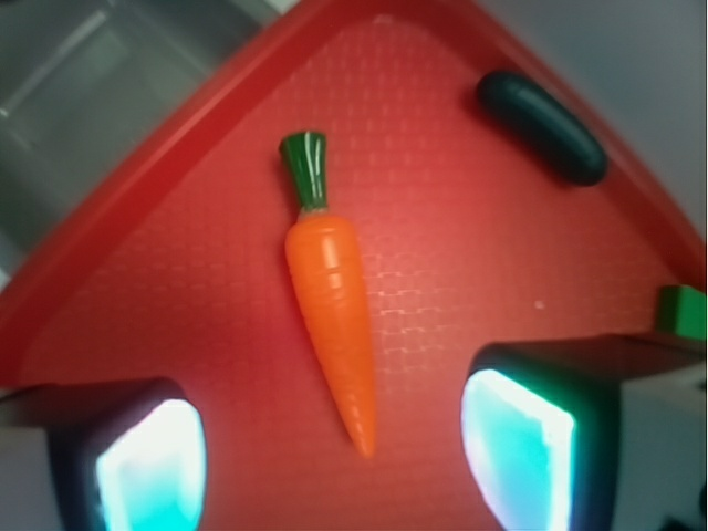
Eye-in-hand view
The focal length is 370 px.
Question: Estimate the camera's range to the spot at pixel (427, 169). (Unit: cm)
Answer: 16.1 centimeters

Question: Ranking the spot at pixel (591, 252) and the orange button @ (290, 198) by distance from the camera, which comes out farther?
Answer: No orange button in view, so I can't say.

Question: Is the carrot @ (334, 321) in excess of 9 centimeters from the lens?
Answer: yes

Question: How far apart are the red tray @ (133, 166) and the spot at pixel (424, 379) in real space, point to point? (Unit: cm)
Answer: 14.1 centimeters

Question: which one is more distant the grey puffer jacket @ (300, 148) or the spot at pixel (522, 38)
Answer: I don't see any grey puffer jacket in this image.

